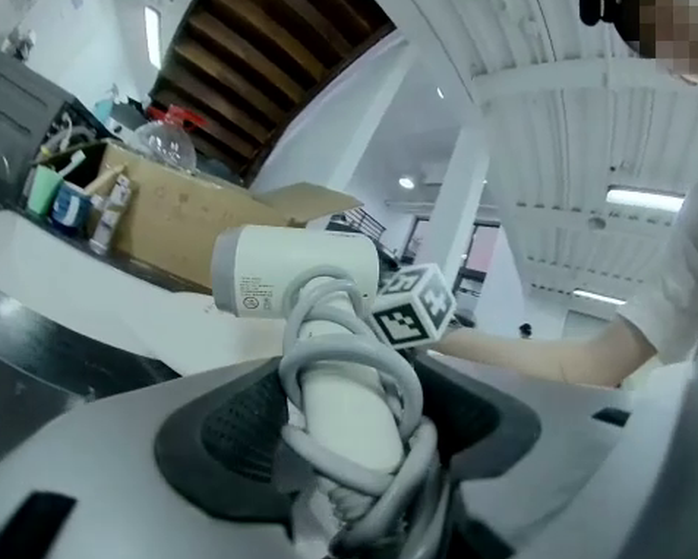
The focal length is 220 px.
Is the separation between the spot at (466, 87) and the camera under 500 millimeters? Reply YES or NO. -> NO
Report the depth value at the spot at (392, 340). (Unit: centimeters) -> I'd say 26.4 centimeters.
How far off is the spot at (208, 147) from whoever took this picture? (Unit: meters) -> Roughly 1.889 meters.
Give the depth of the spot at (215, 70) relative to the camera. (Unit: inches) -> Close to 46.8 inches.
